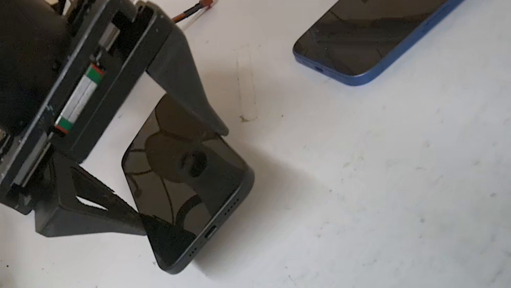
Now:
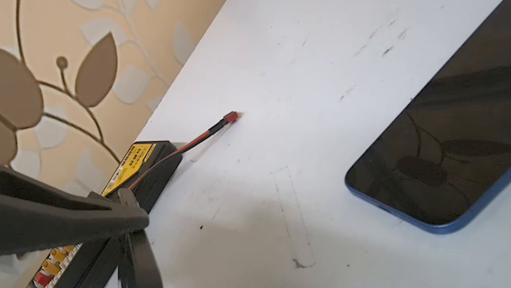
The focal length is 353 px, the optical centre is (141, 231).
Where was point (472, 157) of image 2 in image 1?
[392, 22]
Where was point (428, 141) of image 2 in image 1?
[364, 10]
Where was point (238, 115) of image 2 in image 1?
[213, 1]
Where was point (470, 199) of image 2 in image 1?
[382, 54]
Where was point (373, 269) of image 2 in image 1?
[300, 116]
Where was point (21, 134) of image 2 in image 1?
out of view
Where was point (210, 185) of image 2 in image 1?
hidden
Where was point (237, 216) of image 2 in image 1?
hidden
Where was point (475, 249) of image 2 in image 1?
[377, 93]
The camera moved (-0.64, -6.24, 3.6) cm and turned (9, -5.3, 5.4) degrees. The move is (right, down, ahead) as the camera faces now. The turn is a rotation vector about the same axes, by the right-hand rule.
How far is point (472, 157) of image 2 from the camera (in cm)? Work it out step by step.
In image 1: (392, 22)
Lens distortion: small, but non-square pixels can throw off triangulation
Depth by eye: about 17.5 cm
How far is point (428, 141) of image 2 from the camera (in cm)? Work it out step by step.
In image 1: (364, 10)
Lens distortion: small, but non-square pixels can throw off triangulation
Depth by eye: about 19.4 cm
